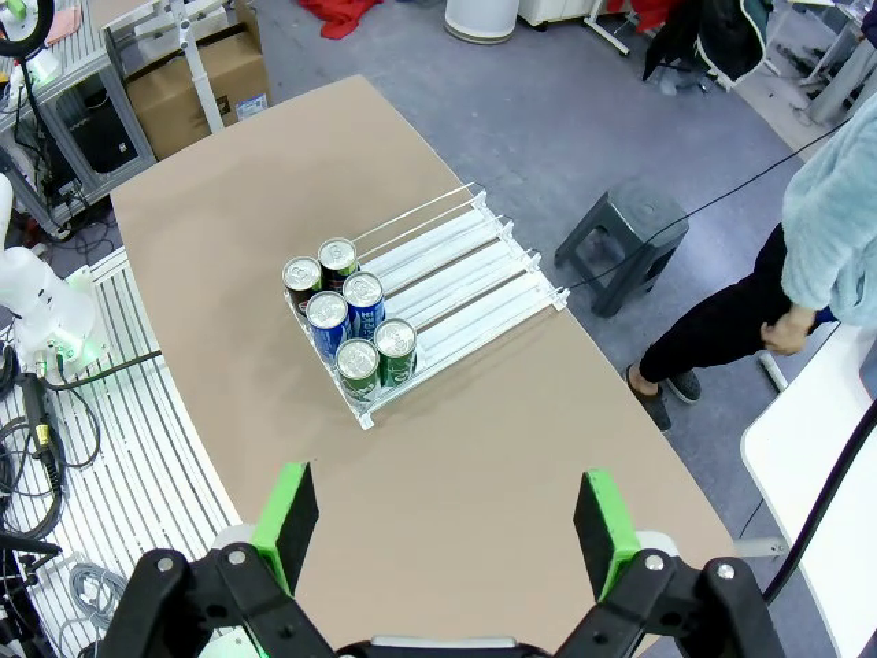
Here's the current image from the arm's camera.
Where along the depth axis is the rack at (x=458, y=280), counting from the camera?
783 millimeters

How wide do my fingers need to spread to hold the green can at (x=393, y=335)?
45 millimeters

Tell me the distance between the rack at (x=458, y=280) and the blue beverage can at (x=363, y=294).
217 millimeters

What is the depth value of the blue beverage can at (x=363, y=294)?
610 millimeters

